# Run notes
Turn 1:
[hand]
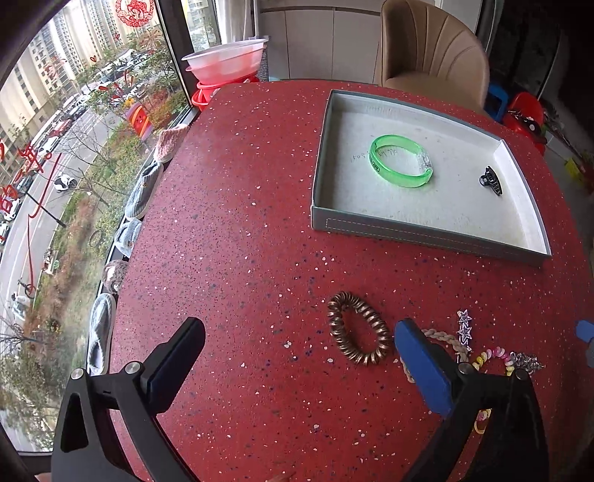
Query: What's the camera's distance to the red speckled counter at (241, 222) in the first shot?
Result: 210 mm
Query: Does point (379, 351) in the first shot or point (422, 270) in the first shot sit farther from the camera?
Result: point (422, 270) in the first shot
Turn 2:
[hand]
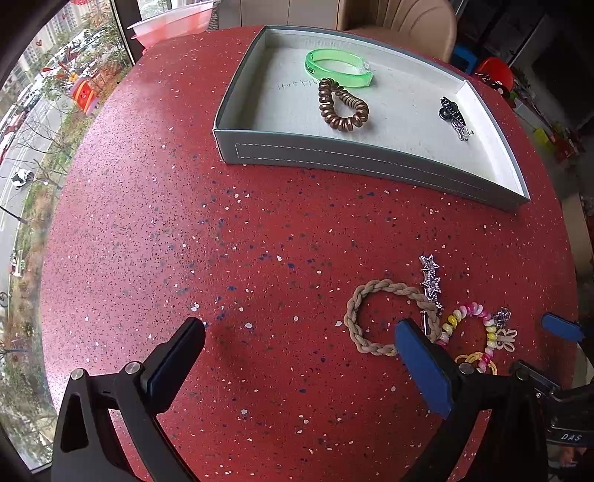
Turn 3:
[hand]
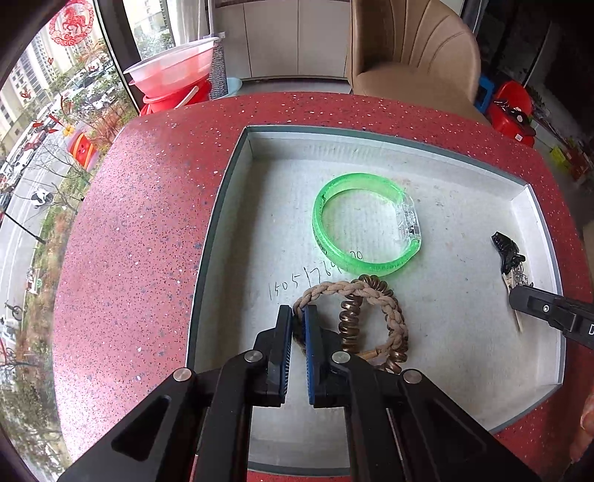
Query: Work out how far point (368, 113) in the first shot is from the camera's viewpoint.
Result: 275 mm
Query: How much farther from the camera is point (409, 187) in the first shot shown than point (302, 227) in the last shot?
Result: 62 mm
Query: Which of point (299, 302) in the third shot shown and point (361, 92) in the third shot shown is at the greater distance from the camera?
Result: point (361, 92) in the third shot shown
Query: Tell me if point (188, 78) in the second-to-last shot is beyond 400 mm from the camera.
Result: no
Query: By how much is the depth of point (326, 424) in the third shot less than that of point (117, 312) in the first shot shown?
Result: 64 mm
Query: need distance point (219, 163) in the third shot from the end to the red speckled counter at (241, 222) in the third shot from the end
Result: 95 mm
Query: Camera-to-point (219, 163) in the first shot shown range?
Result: 246 mm
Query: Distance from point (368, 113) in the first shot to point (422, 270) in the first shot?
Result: 236 mm
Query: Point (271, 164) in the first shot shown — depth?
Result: 240 mm
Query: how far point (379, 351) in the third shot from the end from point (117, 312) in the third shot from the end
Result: 242 mm
